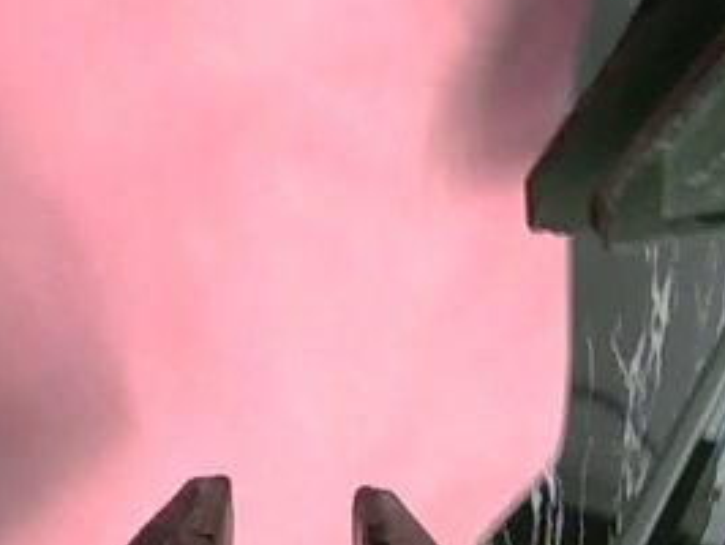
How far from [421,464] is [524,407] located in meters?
0.050

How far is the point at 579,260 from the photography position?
37.0 cm

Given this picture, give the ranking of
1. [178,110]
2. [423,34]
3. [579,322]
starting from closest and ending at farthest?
[178,110]
[423,34]
[579,322]

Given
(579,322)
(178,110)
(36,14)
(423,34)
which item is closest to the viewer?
(36,14)

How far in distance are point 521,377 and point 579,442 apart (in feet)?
0.469

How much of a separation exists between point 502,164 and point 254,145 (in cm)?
8.5

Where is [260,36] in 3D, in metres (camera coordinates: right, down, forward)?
(-0.018, -0.040, 0.186)

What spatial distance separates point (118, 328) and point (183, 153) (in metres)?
0.031

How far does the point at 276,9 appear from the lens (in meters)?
0.188

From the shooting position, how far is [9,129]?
5.59 inches

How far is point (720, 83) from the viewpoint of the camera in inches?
8.16

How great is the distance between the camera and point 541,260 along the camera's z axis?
0.277m

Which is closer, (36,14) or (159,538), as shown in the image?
(159,538)

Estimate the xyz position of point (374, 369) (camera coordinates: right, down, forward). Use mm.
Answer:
(2, 21, 227)

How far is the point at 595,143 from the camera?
225 millimetres

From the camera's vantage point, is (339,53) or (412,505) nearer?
(339,53)

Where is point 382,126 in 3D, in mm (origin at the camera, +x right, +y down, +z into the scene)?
(4, -29, 219)

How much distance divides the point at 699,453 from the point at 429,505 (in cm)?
40.5

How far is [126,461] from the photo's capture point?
170mm

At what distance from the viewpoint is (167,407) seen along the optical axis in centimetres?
17.7

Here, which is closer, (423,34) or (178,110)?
(178,110)

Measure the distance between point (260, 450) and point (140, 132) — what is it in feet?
0.220

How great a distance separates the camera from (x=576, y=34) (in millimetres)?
286
